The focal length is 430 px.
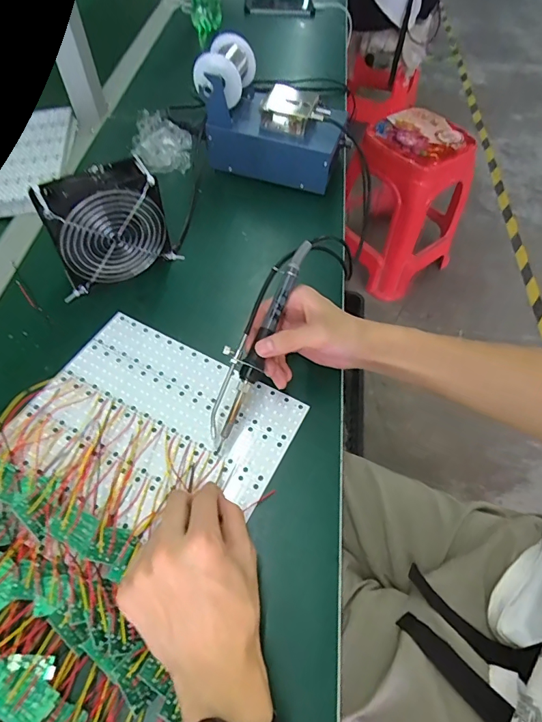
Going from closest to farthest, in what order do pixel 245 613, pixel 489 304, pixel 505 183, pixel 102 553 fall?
pixel 245 613, pixel 102 553, pixel 489 304, pixel 505 183

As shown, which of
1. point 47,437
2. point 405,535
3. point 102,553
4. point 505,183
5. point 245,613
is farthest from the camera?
point 505,183

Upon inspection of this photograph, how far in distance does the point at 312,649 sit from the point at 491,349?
0.994 feet

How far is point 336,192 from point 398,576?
0.509 metres

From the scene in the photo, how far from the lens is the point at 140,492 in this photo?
37.5 cm

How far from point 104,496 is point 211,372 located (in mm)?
154

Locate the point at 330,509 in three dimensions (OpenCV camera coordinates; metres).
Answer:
(0.054, 0.133, 0.382)

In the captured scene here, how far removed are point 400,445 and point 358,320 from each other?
35.99 inches

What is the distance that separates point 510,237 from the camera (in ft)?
5.884

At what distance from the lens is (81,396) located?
42.2 cm

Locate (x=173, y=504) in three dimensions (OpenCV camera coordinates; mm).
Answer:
(-71, 104, 309)

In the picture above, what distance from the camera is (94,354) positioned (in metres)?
0.451

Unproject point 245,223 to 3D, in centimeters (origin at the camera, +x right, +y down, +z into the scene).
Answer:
(-3.5, -18.8, 58.1)

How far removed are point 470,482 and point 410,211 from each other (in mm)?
809

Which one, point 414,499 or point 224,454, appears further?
point 414,499

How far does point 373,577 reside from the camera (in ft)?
1.697

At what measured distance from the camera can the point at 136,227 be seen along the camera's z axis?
1.547ft

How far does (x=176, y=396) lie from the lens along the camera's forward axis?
1.405ft

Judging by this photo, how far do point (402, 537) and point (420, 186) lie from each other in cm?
106.6

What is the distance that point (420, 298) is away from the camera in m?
1.467

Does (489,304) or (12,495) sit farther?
(489,304)

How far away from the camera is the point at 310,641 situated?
32.8 cm

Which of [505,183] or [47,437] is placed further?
[505,183]
